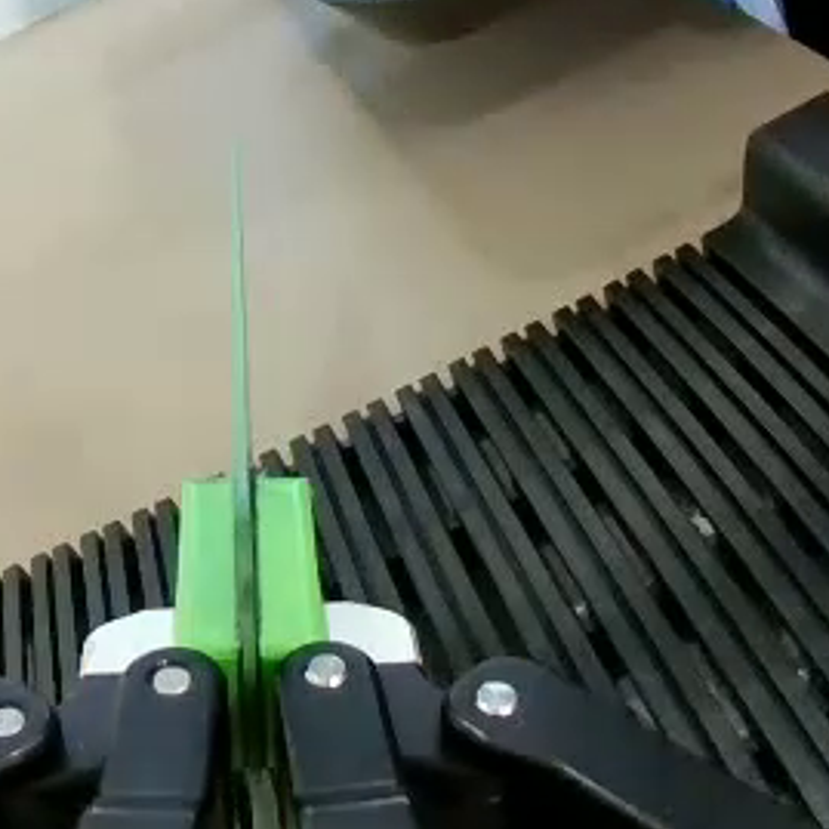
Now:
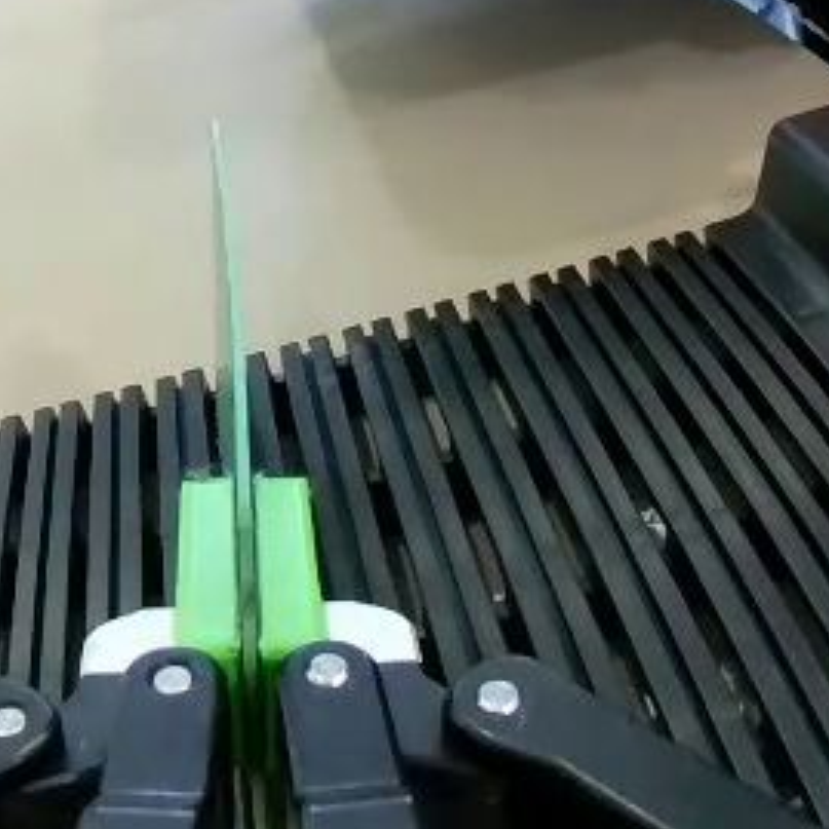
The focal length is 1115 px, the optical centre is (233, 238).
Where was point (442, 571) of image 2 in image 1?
[525, 596]
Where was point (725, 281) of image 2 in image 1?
[728, 288]
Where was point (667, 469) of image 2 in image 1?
[702, 471]
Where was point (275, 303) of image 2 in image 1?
[327, 373]
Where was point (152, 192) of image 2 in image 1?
[178, 269]
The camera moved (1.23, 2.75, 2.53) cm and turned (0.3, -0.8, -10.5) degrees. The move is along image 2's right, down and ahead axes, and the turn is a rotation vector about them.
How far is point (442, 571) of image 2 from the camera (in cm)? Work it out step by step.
Match in image 1: (525, 596)
Lens distortion: too large to triangulate
Estimated depth ≈ 19.5 cm
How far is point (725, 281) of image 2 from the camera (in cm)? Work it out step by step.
Match in image 1: (728, 288)
Lens distortion: too large to triangulate
Estimated depth ≈ 24.6 cm
